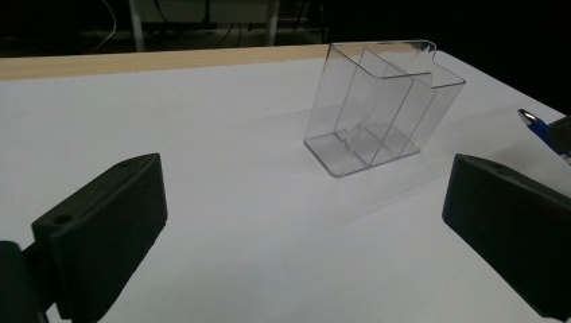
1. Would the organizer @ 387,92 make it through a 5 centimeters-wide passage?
no
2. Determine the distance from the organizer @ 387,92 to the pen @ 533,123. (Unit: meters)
Estimated: 0.174 meters.
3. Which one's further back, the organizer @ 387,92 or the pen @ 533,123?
My answer is the pen.
